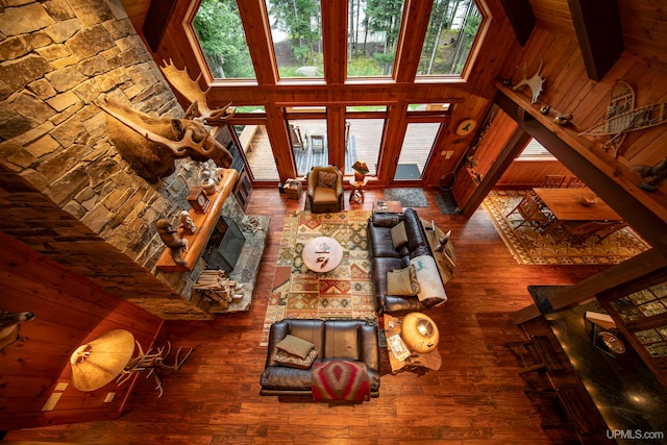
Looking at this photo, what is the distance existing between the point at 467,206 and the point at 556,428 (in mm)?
4121

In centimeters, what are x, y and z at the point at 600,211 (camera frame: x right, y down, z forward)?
(570, -24, 488)

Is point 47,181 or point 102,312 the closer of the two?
point 47,181

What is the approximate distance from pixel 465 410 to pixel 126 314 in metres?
5.33

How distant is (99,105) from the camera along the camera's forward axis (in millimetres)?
2346

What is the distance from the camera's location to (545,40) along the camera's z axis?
363 cm

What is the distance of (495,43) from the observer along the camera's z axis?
4.05 m

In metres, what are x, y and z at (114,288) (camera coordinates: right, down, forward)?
(-3.05, 0.91, 3.18)

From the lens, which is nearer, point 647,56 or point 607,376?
point 647,56

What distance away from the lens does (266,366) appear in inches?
130

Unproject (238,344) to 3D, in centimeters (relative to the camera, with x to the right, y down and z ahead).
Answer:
(-165, 211, 396)

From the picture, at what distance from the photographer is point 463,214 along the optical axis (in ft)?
19.2

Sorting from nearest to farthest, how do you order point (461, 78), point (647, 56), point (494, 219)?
1. point (647, 56)
2. point (461, 78)
3. point (494, 219)

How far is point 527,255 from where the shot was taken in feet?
16.5

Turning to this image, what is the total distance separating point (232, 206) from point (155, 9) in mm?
3279

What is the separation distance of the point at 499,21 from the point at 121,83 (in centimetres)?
562

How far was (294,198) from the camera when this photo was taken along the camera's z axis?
614 cm

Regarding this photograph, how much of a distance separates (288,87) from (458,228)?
5003 mm

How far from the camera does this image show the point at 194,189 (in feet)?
11.2

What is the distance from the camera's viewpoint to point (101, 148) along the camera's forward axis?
7.77 ft

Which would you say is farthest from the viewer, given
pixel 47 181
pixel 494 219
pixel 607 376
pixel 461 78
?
pixel 494 219

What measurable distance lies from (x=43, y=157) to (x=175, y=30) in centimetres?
334

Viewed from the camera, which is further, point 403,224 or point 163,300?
point 403,224
